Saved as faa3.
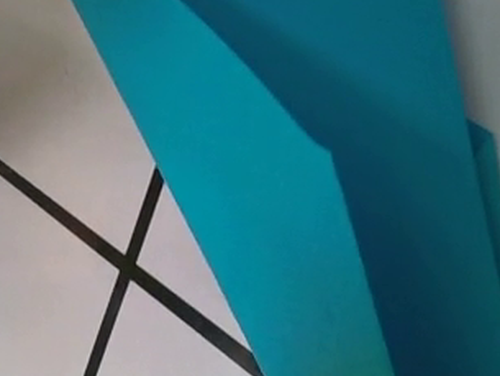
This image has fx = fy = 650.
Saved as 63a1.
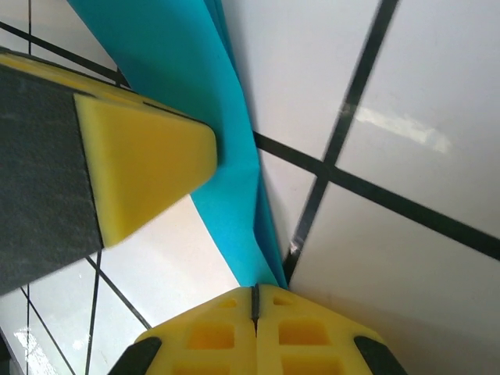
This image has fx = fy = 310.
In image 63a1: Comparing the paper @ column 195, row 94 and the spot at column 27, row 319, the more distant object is the spot at column 27, row 319.
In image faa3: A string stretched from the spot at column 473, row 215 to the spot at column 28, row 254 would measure 11.2cm.
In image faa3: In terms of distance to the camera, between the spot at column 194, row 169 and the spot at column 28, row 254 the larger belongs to the spot at column 28, row 254.
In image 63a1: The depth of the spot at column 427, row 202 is 6.5cm.
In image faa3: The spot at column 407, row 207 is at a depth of 10.5cm.
